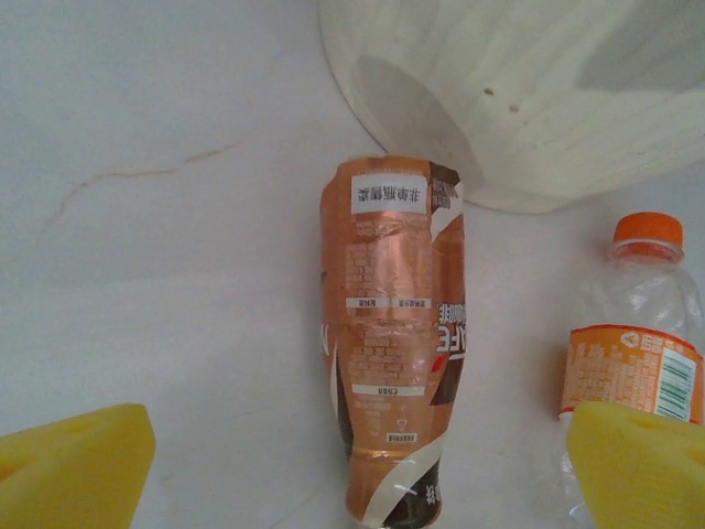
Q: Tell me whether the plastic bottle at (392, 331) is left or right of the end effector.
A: Right for the plastic bottle at (392, 331).
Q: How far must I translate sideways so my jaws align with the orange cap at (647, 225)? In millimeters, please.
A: Best guess: 145 mm right.
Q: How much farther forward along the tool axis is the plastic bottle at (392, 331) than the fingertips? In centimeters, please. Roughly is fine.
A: Around 6 cm to go.
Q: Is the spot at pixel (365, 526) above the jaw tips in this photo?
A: No.
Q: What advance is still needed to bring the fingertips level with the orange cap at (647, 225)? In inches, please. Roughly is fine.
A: About 5 in, forward only.
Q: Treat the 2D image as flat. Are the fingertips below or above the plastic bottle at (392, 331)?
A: In the 2D image, the fingertips are below the plastic bottle at (392, 331).
